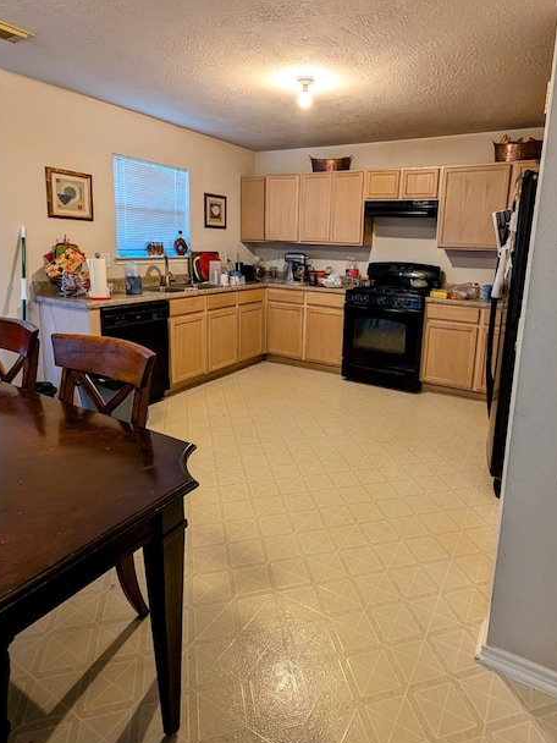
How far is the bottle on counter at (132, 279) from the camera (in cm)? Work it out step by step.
Edge pixels: (132, 262), (134, 295)
Real size ≈ 28.4 cm
Apparent size = √((134 - 132)² + (295 - 262)²) = 33 px
Focal length ≈ 430 px
Distance = focal length · real size / apparent size = 430 · 28.4 / 33 = 370.1 cm
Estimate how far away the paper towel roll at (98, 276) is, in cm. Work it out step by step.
Edge pixels: (97, 257), (99, 299)
Real size ≈ 31.4 cm
Apparent size = √((99 - 97)² + (299 - 257)²) = 42 px
Distance = focal length · real size / apparent size = 430 · 31.4 / 42 = 321.5 cm
